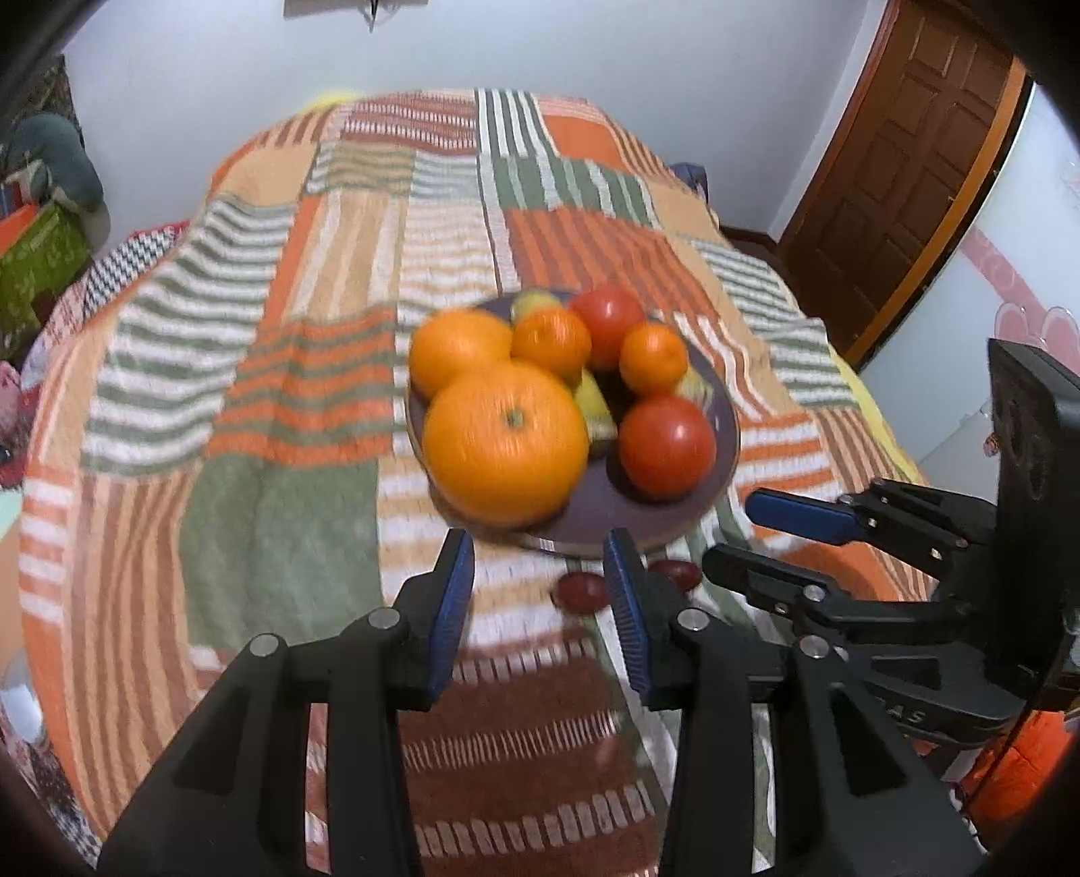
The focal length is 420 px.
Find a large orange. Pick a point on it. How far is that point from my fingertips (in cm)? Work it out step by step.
Where the fingertips would meet: pixel (541, 543), depth ≈ 13.1 cm
Large orange: pixel (504, 442), depth ≈ 14.7 cm
Forward = object depth − fingertip depth = 14.7 − 13.1 = 1.6 cm
Right of the fingertips ≈ -1.3 cm
Down from the fingertips ≈ -3.2 cm
Total distance = √(forward² + right² + down²) = √(1.6² + (-1.3)² + (-3.2)²) = 3.8 cm
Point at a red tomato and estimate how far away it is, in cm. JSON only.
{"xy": [665, 436], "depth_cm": 18.0}
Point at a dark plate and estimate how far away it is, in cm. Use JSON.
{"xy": [605, 500], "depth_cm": 20.7}
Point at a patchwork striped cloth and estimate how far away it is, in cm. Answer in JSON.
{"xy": [227, 479], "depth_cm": 16.5}
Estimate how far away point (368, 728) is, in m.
0.048
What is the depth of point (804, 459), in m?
0.256
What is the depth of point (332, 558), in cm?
16.4
